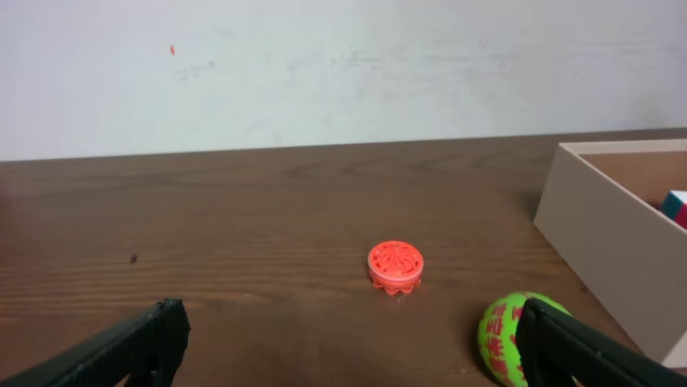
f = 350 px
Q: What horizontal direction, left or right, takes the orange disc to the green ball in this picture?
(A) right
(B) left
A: (A)
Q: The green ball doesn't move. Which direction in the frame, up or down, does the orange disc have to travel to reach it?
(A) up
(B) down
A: (B)
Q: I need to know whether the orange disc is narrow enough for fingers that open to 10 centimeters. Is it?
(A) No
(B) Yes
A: (B)
